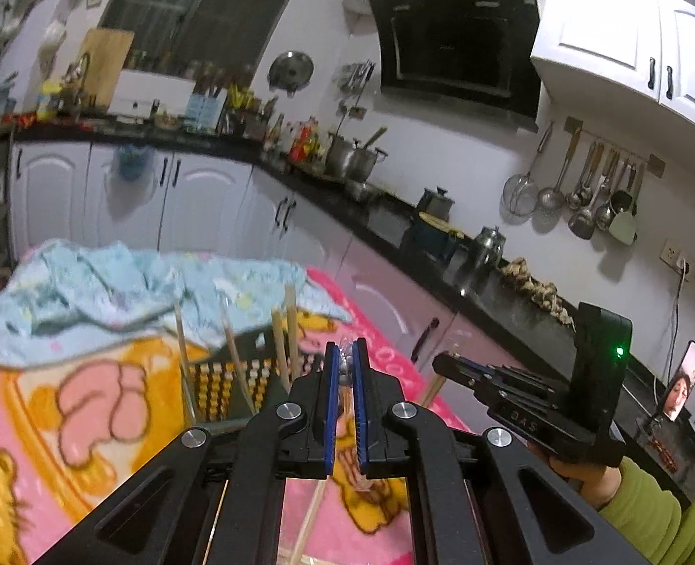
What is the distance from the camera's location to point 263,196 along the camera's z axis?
4.323 feet

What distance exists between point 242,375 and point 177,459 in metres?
0.24

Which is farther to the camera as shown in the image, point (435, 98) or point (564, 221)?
point (435, 98)

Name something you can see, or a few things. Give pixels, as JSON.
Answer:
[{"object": "green sleeve", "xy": [657, 524]}, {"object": "pink cartoon blanket", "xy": [70, 440]}]

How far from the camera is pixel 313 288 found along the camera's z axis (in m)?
0.76

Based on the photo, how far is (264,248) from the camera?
1.30 metres

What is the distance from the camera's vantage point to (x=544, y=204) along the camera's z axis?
0.91 m

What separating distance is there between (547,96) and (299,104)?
156.6cm

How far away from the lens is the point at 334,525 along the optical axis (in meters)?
0.27

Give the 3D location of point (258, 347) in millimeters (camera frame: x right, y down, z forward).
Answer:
(-94, 69, 310)

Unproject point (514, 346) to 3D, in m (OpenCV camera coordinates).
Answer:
(0.323, 0.124, 0.516)

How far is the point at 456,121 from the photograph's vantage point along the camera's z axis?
1.19 metres

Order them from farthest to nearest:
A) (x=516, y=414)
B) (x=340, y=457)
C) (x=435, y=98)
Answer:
(x=435, y=98) → (x=340, y=457) → (x=516, y=414)

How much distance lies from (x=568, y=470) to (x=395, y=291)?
629 mm

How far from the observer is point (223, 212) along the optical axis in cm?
142.1

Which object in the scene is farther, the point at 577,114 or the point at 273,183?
the point at 273,183

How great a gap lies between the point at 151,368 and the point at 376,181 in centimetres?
143.1

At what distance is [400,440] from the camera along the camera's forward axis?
7.2 centimetres
